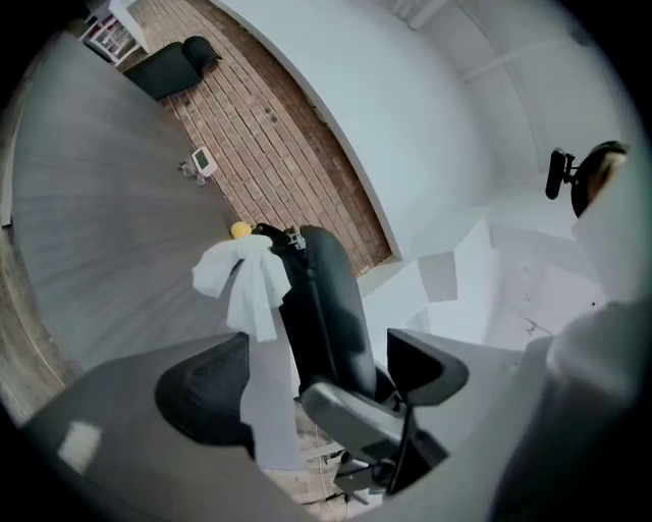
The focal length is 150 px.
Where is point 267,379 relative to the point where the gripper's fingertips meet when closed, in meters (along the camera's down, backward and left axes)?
(0.210, -0.163, 0.128)

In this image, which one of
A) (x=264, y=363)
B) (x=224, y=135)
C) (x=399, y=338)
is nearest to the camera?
(x=399, y=338)

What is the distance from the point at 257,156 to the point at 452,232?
3.982ft

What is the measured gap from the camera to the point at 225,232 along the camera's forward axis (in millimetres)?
502

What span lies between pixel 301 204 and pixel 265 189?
0.204 meters

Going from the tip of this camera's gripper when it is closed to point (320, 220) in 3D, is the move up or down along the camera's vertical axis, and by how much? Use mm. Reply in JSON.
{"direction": "up", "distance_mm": 267}

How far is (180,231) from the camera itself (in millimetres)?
277

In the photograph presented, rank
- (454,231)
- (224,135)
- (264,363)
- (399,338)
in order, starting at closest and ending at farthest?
1. (399,338)
2. (264,363)
3. (224,135)
4. (454,231)

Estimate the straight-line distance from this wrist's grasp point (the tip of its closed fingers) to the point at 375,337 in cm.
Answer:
99.2

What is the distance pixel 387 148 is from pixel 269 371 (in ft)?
3.416

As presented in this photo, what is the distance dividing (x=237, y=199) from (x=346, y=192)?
596 mm

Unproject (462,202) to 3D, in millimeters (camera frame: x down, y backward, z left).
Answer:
(-428, -892, -1054)

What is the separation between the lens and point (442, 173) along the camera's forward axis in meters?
0.793

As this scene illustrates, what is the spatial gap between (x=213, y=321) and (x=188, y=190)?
43.5cm

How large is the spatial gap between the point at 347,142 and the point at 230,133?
61.8cm

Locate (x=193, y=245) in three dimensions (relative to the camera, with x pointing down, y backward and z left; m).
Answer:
(-0.032, -0.302, 0.309)

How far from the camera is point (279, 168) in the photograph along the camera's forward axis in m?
0.722

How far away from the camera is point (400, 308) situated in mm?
904

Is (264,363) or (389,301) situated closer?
(264,363)

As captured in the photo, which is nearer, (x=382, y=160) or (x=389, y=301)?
(x=382, y=160)

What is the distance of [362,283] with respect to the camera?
3.046ft

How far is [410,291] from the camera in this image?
0.888 metres

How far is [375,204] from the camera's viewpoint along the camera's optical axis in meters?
0.803

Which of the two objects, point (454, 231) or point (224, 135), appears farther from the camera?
point (454, 231)

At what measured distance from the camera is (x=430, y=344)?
0.160ft

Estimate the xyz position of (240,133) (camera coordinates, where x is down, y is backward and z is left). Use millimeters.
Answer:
(-663, -619, 431)

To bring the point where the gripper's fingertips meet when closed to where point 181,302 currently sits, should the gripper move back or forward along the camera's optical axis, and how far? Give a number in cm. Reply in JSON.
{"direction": "forward", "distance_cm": 9.0}
